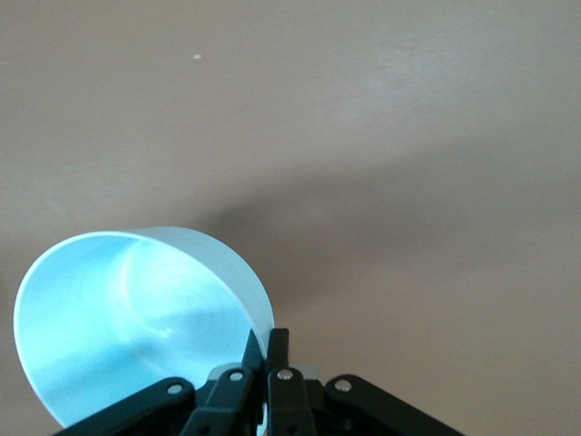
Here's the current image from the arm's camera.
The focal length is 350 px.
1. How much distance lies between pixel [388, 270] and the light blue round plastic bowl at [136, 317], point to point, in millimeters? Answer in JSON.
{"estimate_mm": 238}
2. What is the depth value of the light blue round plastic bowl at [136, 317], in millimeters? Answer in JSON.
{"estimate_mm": 195}
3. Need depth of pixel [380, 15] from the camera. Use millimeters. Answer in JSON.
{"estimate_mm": 297}
